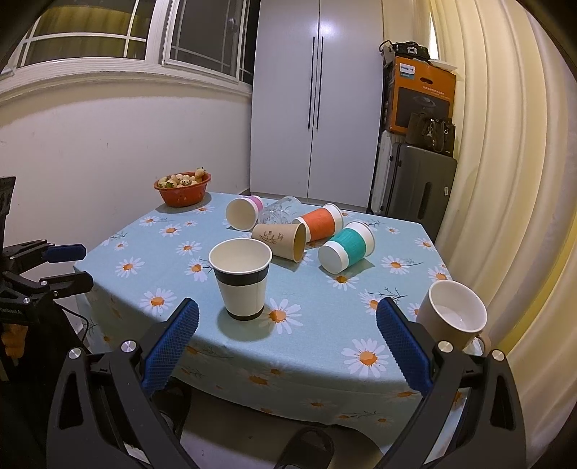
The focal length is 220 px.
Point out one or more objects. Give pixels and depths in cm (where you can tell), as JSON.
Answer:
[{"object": "daisy tablecloth", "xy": [325, 307], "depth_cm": 30.8}, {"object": "brown paper cup", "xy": [281, 240], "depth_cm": 37.6}, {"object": "beige mug", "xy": [453, 314], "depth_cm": 24.1}, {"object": "clear glass", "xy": [281, 210]}, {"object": "dark band", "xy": [242, 280]}]

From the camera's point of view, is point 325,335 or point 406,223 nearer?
point 325,335

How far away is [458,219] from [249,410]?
1.309 meters

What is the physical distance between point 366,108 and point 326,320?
1.603 m

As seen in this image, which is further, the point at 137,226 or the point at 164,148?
the point at 164,148

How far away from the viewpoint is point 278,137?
1.625 m

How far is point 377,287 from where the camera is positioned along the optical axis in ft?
1.139

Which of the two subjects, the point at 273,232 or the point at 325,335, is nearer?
the point at 325,335

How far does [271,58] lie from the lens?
130.0 centimetres

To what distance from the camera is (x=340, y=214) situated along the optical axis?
0.454m

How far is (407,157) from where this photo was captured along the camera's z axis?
102.4cm

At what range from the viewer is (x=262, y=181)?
1840 millimetres

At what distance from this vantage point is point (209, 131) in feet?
3.868

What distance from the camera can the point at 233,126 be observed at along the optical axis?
1420 millimetres

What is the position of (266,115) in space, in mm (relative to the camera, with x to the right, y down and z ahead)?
(-152, -980, 1554)

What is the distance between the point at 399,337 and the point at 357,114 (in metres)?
1.696

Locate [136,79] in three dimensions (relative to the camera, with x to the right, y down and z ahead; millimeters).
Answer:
(-582, -626, 537)

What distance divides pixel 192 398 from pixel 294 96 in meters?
1.856
